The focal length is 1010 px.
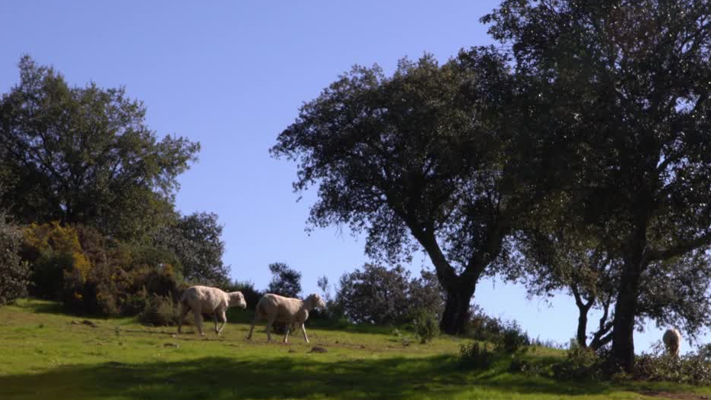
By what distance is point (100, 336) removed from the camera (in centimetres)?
3336

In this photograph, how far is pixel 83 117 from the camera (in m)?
59.5

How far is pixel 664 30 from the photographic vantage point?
100 feet

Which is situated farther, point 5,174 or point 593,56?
point 5,174

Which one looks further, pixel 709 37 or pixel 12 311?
pixel 12 311

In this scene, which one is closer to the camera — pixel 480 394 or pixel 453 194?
pixel 480 394

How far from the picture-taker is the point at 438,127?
47.8 meters

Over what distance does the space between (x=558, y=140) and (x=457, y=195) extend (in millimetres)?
20643

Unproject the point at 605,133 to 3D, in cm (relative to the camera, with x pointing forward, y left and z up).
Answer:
(2990, -746, 197)

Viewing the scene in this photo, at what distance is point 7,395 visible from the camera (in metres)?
22.3

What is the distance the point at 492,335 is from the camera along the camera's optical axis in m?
36.1

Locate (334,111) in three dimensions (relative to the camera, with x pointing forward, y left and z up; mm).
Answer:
(51245, 1072, 4449)

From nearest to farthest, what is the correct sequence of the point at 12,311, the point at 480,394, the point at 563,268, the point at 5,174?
1. the point at 480,394
2. the point at 12,311
3. the point at 563,268
4. the point at 5,174

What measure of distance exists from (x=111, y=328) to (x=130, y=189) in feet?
80.0

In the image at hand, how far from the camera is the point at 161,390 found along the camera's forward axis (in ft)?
76.8

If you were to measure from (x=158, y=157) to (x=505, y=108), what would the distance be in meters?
33.3

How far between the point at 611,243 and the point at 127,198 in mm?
34761

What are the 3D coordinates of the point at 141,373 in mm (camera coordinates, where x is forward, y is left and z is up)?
(25501, 5308, -4320)

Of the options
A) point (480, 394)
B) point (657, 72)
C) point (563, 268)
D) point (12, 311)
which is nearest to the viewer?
point (480, 394)

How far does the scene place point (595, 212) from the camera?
102ft

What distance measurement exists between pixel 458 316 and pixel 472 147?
30.6 ft

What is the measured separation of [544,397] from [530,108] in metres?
10.4

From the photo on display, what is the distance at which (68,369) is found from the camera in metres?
25.7
